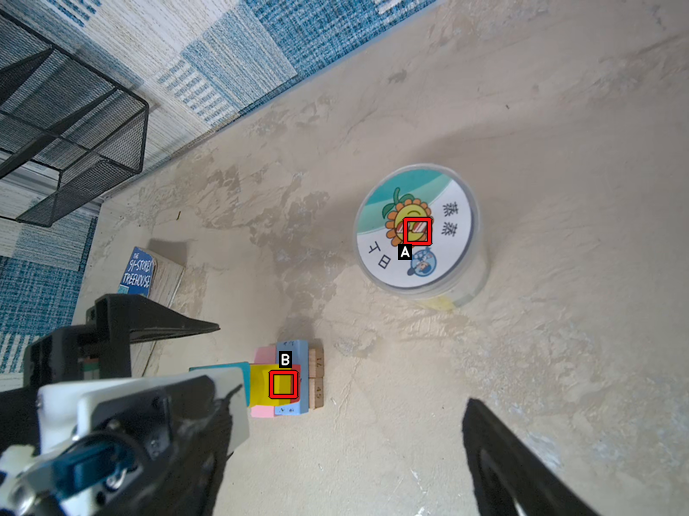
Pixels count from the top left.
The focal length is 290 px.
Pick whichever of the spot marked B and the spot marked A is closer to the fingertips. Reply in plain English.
Between the spot marked B and the spot marked A, my fingertips are closest to the spot marked A.

